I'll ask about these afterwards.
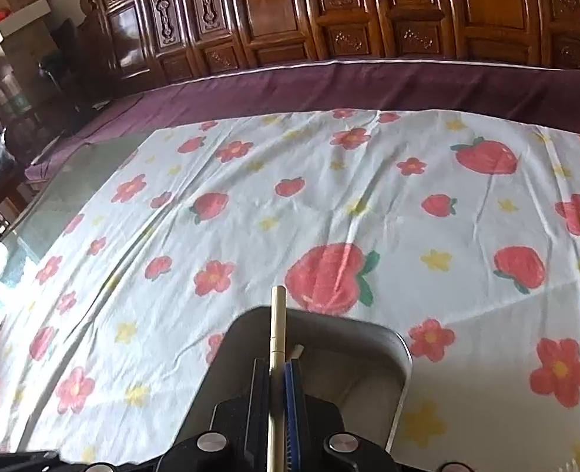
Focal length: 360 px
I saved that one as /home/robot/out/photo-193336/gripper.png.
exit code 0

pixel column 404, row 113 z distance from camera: 48.3 cm
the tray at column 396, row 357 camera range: 20.9 cm
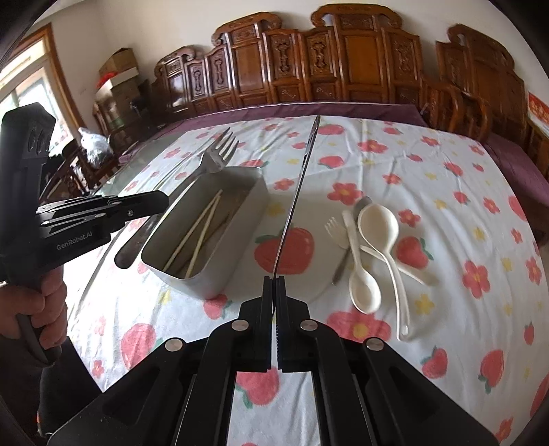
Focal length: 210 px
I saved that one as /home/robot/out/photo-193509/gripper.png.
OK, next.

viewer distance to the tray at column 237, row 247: 27.1 cm
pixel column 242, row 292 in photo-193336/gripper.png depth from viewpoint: 32.8 cm
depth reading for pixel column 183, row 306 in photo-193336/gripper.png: 33.4 cm
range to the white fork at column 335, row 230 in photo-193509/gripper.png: 28.0 cm
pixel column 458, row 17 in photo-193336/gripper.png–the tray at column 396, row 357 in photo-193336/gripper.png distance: 104.3 cm
